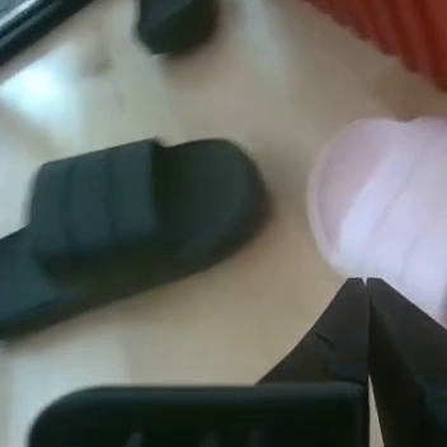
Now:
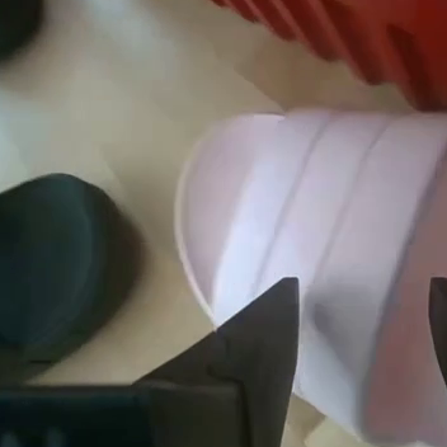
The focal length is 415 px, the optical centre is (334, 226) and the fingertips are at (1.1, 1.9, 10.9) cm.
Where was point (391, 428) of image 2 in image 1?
out of view
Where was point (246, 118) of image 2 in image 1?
[376, 121]
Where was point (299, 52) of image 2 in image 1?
[419, 82]
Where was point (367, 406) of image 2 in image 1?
out of view
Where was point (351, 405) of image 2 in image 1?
[439, 304]
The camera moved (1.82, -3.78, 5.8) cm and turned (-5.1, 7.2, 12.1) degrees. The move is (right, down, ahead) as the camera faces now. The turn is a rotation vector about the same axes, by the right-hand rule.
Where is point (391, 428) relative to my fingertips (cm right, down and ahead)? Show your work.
In image 1: out of view, so can't triangulate
Depth by eye ~ 11.2 cm
Right of the camera = (x - centre x) * depth / focal length = (391 - 334) * 11.2 / 415 = 1.5 cm
Down from the camera = (y - centre y) * depth / focal length = (428 - 226) * 11.2 / 415 = 5.5 cm
Offset = (right, down, depth) - fingertips = (1.5, 5.5, 11.2) - (1.1, 1.9, 10.9) = (0.4, 3.6, 0.3) cm
Is that point where the fingertips would close? no
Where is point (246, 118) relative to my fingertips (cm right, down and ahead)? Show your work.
In image 1: (376, 121)
Lens distortion: small
With the camera's turn undone = (376, 121) rotated by (5.1, -7.2, -12.1) degrees = (297, 80)
Parallax in x = 297 - 246 = 51 px
Pixels from centre = 297 - 334 = -37 px
Depth = (focal length * move right - pixels from centre * move ahead) / parallax = (415 * 1.82 - (-37) * 5.8) / 51 = (755.3 - (-214.6)) / 51 = 969.9 / 51 = 19.0 cm
Right of the camera = (x - centre x) * depth / focal length = (246 - 334) * 19.0 / 415 = -4.0 cm
Down from the camera = (y - centre y) * depth / focal length = (118 - 226) * 19.0 / 415 = -4.9 cm
Offset = (right, down, depth) - fingertips = (-4.0, -4.9, 19.0) - (1.1, 1.9, 10.9) = (-5.1, -6.8, 8.1) cm
Is that point where the fingertips would close? no
